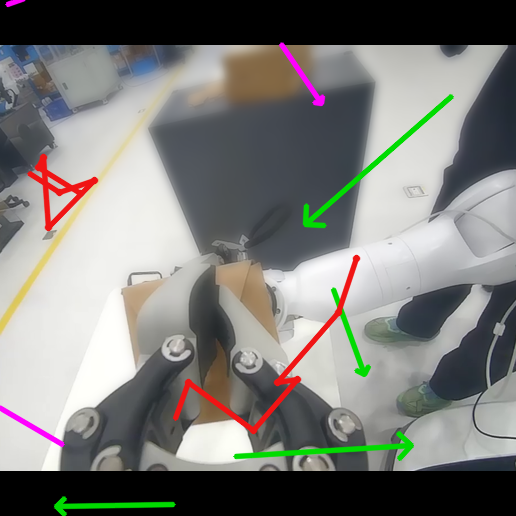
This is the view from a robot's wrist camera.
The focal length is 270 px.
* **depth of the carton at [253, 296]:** 5.4in
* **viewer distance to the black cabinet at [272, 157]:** 40.8in
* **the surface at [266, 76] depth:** 34.1in
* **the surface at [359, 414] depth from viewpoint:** 40.7in
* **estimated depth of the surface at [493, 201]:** 12.7in
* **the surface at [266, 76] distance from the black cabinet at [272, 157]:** 9.8in
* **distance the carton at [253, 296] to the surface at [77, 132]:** 215.0in
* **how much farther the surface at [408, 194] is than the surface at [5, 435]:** 33.5in
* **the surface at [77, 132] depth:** 165.6in
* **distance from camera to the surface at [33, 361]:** 52.7in
